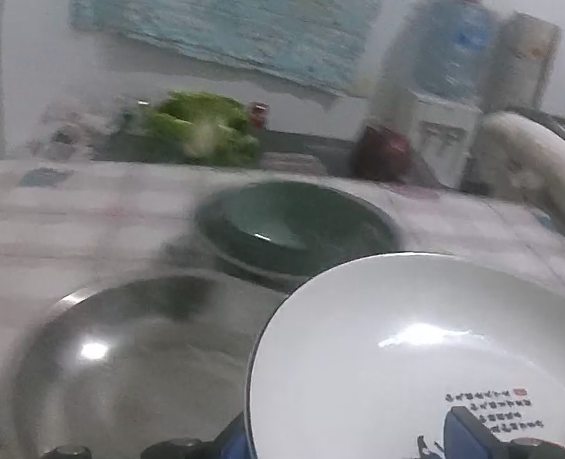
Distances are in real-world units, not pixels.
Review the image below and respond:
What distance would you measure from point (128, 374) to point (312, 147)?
66.9cm

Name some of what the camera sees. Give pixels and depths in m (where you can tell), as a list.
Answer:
- water bottle (455, 37)
- dark green bowl (295, 229): 0.431 m
- large steel bowl (121, 379): 0.295 m
- white plate (421, 365): 0.190 m

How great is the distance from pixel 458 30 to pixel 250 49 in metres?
0.820

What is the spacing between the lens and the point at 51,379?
26.2 centimetres

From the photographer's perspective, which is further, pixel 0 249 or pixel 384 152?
pixel 384 152

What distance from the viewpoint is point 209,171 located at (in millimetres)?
607

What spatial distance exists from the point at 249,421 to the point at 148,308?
196 mm

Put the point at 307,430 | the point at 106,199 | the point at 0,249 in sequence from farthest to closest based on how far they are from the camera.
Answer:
the point at 106,199, the point at 0,249, the point at 307,430

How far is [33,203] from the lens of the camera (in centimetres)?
48.7

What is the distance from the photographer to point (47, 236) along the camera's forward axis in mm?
435

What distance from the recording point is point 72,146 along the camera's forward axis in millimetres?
1822

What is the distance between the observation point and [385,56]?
209.3 centimetres

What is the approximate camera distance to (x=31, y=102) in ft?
5.784

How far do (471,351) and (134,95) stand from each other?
2.138 m

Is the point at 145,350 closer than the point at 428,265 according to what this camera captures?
No

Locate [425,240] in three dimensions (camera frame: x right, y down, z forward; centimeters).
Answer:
(14.7, 1.0, 52.7)

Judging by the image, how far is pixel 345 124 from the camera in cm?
222.2

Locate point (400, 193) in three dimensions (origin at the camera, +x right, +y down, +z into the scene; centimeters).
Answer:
(14.5, -4.6, 63.3)
